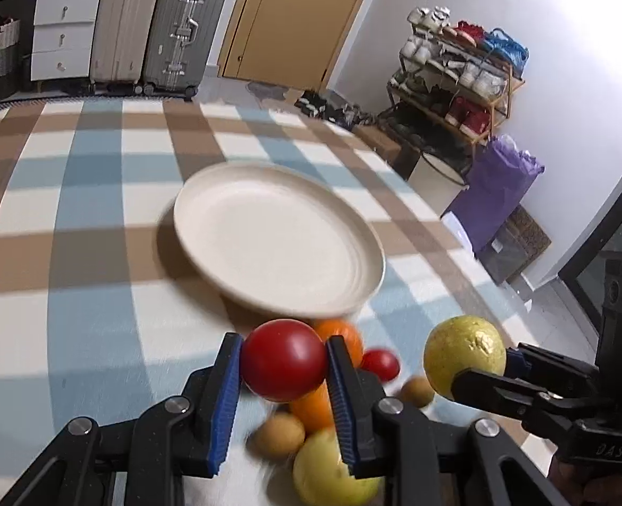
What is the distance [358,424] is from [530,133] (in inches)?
68.64

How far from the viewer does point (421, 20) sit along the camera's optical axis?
1.384 metres

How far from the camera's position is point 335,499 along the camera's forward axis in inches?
4.97

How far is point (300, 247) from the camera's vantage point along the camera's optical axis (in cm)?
30.8

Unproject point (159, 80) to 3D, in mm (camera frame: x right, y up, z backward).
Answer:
(-790, 932, -1435)

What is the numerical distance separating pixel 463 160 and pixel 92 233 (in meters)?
1.654

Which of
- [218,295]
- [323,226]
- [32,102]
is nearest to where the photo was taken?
[218,295]

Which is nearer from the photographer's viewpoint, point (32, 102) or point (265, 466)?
point (265, 466)

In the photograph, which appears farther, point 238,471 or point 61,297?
point 61,297

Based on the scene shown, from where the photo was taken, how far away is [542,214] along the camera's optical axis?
1293 millimetres

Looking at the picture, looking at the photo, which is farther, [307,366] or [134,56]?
[134,56]

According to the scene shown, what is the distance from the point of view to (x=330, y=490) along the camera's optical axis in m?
0.127

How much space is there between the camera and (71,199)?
0.239 metres

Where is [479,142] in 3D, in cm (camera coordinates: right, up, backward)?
(83.2, 53.3, -137.6)

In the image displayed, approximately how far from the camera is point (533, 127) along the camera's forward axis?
1.253m

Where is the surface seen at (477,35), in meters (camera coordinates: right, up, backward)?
(0.843, 1.060, -1.187)

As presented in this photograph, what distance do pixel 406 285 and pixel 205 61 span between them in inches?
67.21

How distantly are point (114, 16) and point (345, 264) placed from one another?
1.691 metres

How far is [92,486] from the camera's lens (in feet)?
0.153

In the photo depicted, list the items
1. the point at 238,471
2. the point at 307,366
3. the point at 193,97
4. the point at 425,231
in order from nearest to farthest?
the point at 307,366 → the point at 238,471 → the point at 425,231 → the point at 193,97

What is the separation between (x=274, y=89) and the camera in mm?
2223

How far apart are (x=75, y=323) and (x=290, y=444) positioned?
15.5cm

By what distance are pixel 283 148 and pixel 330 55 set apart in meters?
2.347
